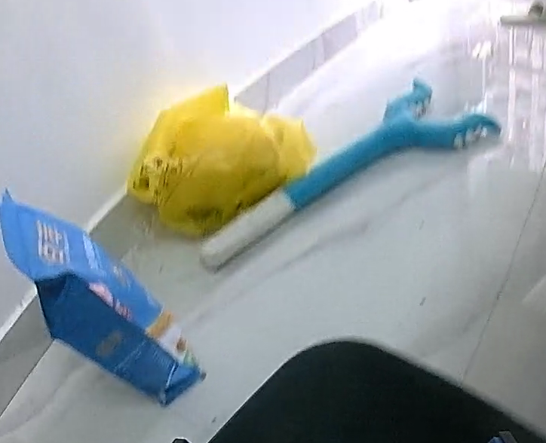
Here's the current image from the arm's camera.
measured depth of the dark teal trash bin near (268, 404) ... 0.290 metres
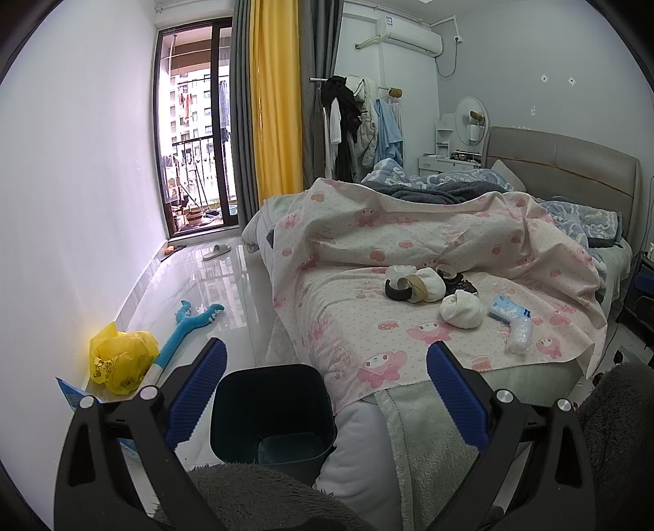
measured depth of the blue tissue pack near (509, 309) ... 0.327 metres
